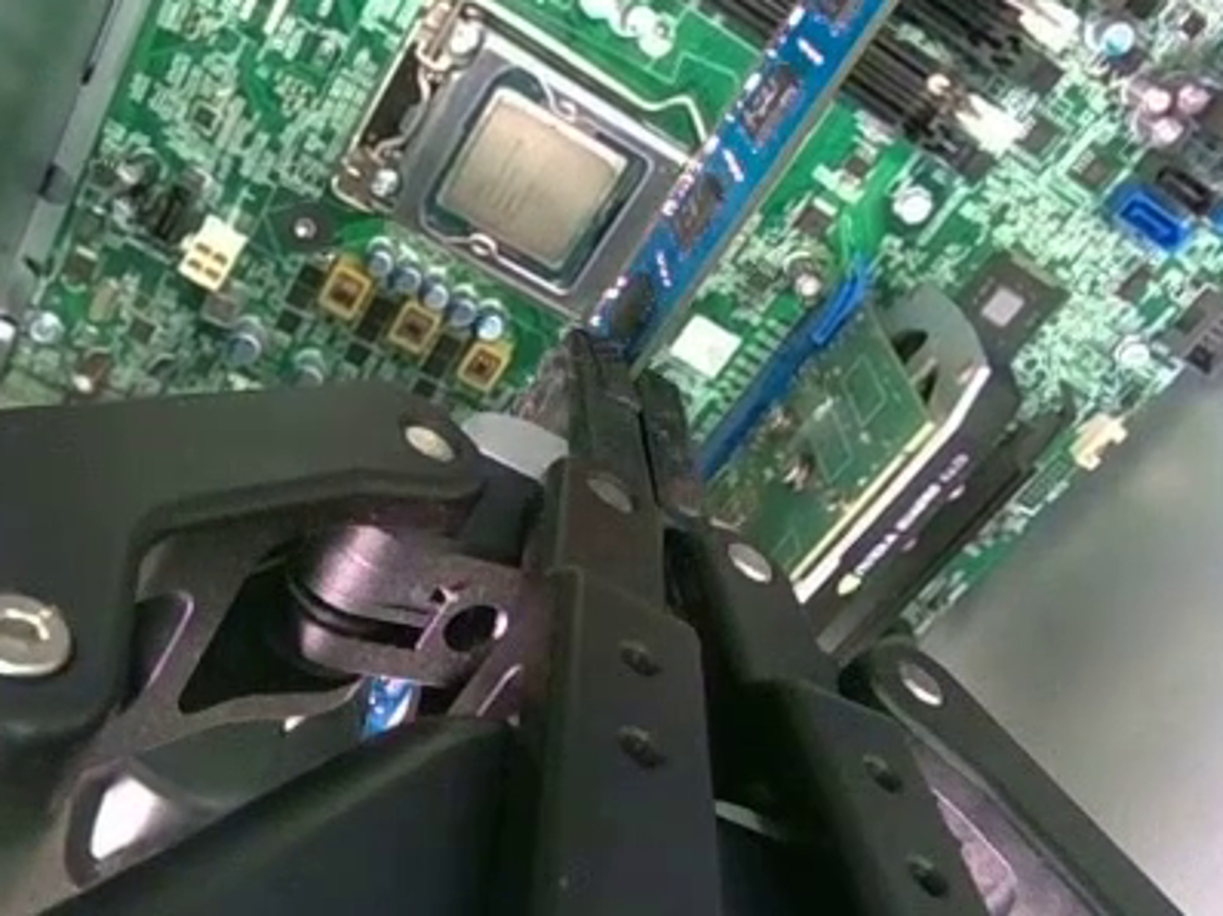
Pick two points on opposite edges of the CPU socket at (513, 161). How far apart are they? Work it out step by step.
True size ≈ 4.9 cm
Opposite edges: (464, 256), (569, 54)
Apparent size = √((569 − 464)² + (256 − 54)²) = 228 px
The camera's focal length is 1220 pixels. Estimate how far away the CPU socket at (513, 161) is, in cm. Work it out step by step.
Depth = focal length × true size / apparent size = 1220 × 4.9 / 228 = 26.2 cm
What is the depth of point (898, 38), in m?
0.251
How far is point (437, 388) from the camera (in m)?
0.301
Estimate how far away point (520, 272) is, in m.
0.279
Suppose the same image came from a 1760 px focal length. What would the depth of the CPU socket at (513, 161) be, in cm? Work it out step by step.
Depth = focal length × true size / apparent size = 1760 × 4.9 / 228 = 37.8 cm
